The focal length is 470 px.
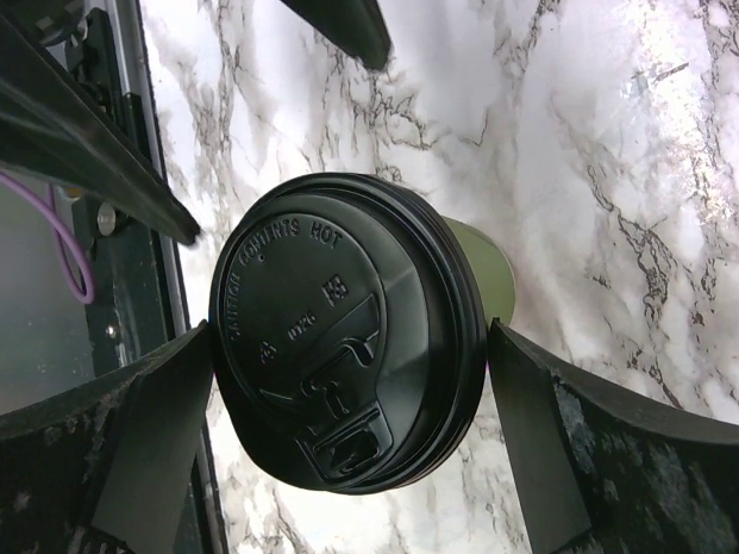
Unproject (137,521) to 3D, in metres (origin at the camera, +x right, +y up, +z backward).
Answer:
(-0.048, -0.051, -0.096)

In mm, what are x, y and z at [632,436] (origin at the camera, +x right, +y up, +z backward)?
(38, -23, -67)

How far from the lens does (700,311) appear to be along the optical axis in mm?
175

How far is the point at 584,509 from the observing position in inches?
3.22

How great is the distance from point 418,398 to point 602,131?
14.8cm

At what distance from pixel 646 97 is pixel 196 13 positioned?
1.026ft

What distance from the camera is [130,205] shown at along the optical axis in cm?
12.1

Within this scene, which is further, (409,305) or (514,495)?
(514,495)

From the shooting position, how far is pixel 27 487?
6.6 cm

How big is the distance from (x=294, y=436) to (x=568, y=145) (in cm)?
16.3

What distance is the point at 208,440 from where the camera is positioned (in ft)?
1.155

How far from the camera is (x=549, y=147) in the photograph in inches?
8.03

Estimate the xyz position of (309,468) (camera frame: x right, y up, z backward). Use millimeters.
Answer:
(-16, -51, -124)

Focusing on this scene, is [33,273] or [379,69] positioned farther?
[33,273]

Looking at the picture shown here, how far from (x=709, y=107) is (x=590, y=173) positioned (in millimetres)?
45

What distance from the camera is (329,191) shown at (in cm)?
12.8

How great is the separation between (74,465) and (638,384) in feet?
0.634

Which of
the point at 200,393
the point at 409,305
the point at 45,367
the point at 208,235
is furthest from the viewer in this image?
the point at 45,367

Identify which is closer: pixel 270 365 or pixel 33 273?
pixel 270 365

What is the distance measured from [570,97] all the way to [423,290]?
0.141 meters

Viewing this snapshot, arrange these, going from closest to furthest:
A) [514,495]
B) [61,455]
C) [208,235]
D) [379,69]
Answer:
[61,455], [379,69], [514,495], [208,235]

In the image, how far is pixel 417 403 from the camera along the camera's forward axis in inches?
4.30

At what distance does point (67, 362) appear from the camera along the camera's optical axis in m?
0.481
